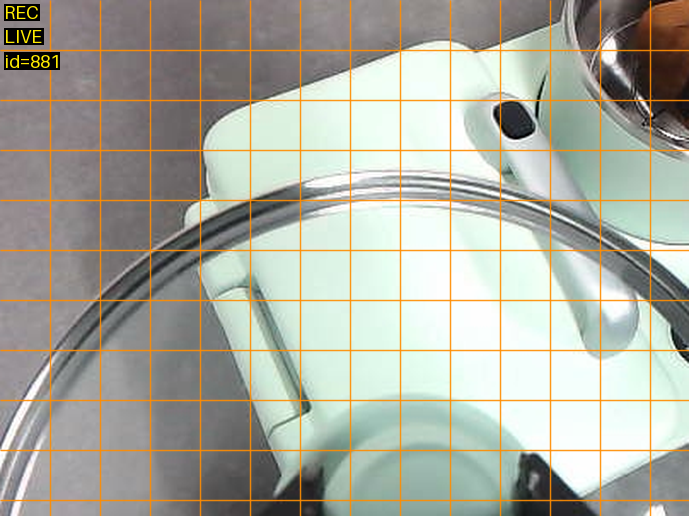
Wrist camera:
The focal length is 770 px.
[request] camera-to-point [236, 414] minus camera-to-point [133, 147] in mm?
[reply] -74
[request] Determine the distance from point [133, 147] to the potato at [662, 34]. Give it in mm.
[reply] 328
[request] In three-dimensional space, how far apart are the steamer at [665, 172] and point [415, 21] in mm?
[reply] 256
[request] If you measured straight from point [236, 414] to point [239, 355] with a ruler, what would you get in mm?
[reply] 71
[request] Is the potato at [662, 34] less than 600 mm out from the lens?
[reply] Yes.
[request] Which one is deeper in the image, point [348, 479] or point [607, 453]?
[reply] point [607, 453]
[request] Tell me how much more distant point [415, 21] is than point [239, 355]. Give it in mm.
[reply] 168
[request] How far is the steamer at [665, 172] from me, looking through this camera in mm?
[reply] 363
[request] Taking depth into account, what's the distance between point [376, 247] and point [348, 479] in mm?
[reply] 281
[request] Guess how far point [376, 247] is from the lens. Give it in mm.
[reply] 390
